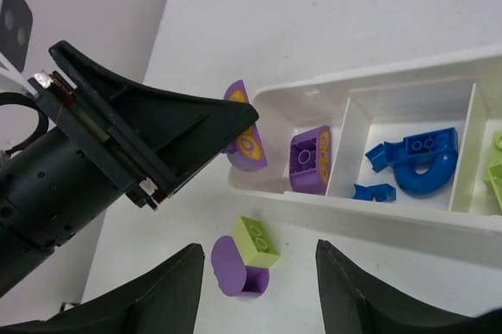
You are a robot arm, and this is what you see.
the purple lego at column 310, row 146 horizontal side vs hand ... right
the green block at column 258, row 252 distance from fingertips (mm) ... 156
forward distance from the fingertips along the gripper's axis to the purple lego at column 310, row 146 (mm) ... 156
